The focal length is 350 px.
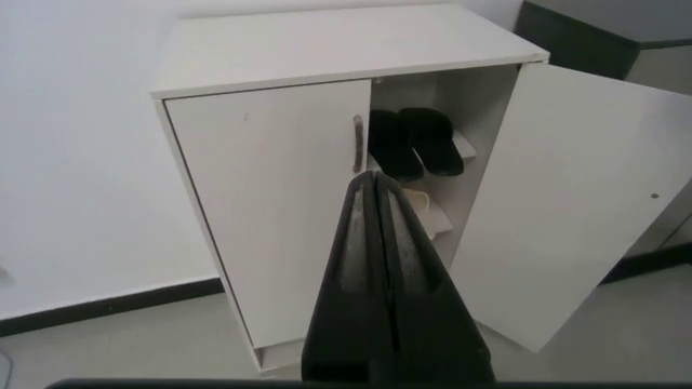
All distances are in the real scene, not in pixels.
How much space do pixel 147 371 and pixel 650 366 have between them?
4.007 feet

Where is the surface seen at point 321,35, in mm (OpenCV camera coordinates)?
(-30, -215, 462)

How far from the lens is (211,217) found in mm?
453

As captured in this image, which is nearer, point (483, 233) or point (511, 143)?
point (511, 143)

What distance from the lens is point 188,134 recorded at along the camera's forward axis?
37.1cm

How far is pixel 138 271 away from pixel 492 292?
803 millimetres

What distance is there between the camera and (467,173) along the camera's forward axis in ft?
2.110

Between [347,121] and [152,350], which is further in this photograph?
[152,350]

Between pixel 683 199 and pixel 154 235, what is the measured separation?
4.028ft

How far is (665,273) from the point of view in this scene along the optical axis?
105.5cm

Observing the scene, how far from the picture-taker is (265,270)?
558 mm

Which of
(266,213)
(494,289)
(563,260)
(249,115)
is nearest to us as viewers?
(249,115)

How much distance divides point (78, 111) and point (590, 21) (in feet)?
2.739

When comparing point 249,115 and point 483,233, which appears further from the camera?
point 483,233

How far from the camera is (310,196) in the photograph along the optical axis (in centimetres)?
48.1

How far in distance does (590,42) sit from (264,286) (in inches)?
25.07

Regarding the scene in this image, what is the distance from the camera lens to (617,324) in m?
0.943

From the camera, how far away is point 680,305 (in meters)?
0.991

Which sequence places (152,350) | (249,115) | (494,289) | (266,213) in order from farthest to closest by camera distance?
(152,350)
(494,289)
(266,213)
(249,115)

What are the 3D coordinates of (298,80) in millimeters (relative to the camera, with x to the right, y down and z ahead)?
(-47, -123, 367)

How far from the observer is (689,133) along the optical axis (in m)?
0.384

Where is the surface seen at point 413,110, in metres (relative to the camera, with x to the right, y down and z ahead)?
(0.128, -0.164, 0.655)

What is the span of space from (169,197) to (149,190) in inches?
1.50
